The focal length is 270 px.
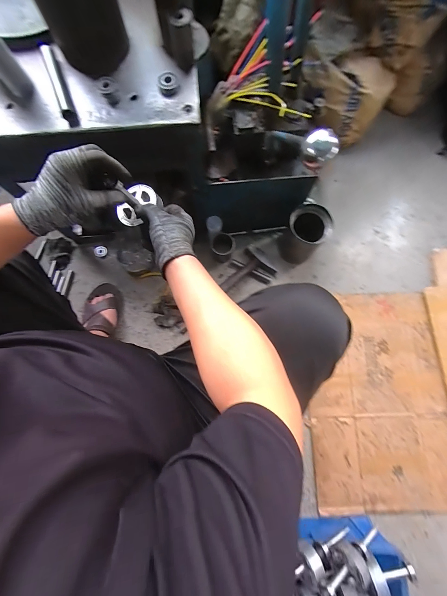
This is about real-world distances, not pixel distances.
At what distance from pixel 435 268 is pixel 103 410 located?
1041 mm

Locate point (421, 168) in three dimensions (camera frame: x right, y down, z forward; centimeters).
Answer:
(72.4, -47.5, 98.7)

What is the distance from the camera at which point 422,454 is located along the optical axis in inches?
30.32

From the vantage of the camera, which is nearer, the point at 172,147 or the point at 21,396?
the point at 21,396

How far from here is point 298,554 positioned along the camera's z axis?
0.58 m

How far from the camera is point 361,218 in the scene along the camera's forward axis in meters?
0.94

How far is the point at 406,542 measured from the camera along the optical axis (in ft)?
2.46

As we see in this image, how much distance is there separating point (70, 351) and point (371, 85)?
1065 millimetres

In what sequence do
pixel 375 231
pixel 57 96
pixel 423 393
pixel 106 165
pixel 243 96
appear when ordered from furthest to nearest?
pixel 375 231
pixel 423 393
pixel 243 96
pixel 57 96
pixel 106 165

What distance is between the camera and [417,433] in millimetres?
780

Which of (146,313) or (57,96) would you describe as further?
(146,313)

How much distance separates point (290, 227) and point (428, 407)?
0.66 metres

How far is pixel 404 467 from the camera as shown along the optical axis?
2.495 feet

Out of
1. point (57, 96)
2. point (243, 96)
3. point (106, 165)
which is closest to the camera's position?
point (106, 165)

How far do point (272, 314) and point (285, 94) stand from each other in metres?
0.53

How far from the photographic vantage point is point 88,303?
2.724 feet

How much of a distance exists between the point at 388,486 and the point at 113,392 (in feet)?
2.77

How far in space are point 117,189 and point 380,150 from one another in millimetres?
989

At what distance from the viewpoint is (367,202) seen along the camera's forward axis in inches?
37.80

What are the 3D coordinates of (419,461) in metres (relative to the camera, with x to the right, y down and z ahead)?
(0.557, 0.464, 0.765)

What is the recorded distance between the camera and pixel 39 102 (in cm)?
48.8

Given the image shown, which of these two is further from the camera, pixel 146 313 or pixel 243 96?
pixel 146 313

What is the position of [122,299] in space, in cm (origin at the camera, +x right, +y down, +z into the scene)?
(-32.4, 0.3, 86.7)
